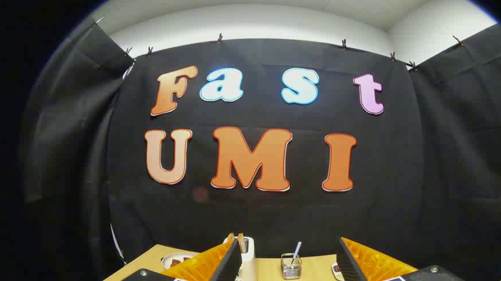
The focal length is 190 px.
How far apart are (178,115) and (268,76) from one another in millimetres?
515

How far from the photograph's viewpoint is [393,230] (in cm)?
64.7

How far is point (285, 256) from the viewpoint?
24.60 inches

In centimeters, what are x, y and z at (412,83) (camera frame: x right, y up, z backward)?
(107.4, 53.1, -87.7)

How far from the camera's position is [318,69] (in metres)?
0.91

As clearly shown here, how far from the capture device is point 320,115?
2.764ft

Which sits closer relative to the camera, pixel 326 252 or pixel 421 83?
pixel 326 252

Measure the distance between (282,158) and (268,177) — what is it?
118 mm

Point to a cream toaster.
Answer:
(245, 263)

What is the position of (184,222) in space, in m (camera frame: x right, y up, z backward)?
(-0.364, -0.459, -0.835)

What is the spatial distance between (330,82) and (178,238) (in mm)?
1253

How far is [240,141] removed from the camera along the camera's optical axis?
33.28 inches

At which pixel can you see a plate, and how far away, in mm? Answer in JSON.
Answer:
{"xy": [174, 260], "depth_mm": 635}

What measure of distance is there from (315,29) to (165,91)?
3.625 ft

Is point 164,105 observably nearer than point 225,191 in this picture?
No

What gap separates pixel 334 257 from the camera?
25.59 inches

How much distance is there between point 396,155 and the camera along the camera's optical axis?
2.473 ft

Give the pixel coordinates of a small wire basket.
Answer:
[290,266]

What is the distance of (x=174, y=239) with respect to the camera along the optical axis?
32.90 inches
